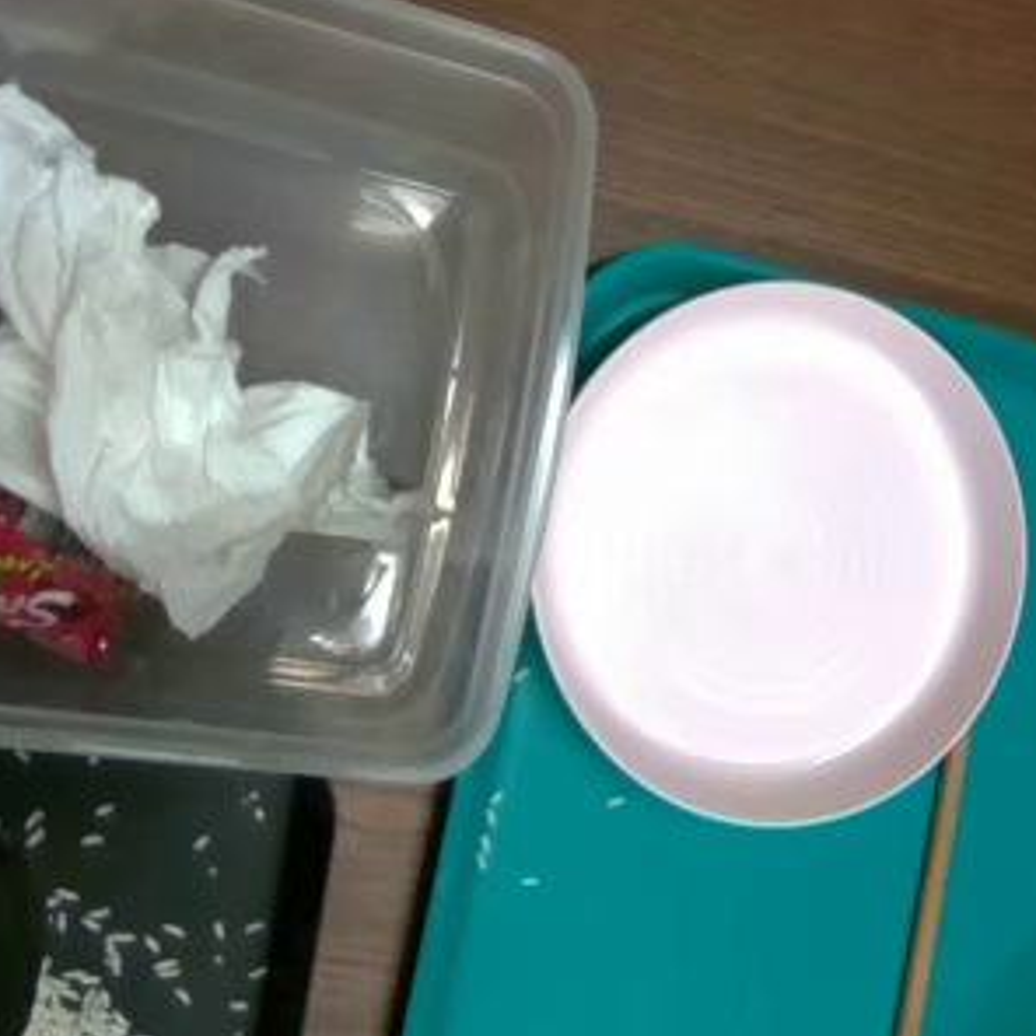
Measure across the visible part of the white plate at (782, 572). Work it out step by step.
Physical size ≈ 18.6 cm
Edges: (732, 821), (840, 293)
Apparent size = sqrt((840 - 732)^2 + (821 - 293)^2) = 539 px
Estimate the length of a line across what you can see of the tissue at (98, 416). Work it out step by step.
Physical size ≈ 8.7 cm
Edges: (37, 507), (206, 258)
Apparent size = sqrt((206 - 37)^2 + (507 - 258)^2) = 301 px
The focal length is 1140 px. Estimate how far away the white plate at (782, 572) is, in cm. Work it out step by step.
Distance = focal length * physical size / apparent size = 1140 * 18.6 / 539 = 39.3 cm
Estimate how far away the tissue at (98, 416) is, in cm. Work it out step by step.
Distance = focal length * physical size / apparent size = 1140 * 8.7 / 301 = 33.0 cm
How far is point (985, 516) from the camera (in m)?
0.419
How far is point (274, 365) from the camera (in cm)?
36.3
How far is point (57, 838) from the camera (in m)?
0.344
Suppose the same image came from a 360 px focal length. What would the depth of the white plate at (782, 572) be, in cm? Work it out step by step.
Distance = focal length * physical size / apparent size = 360 * 18.6 / 539 = 12.4 cm
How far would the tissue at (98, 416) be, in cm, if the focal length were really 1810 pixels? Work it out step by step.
Distance = focal length * physical size / apparent size = 1810 * 8.7 / 301 = 52.3 cm
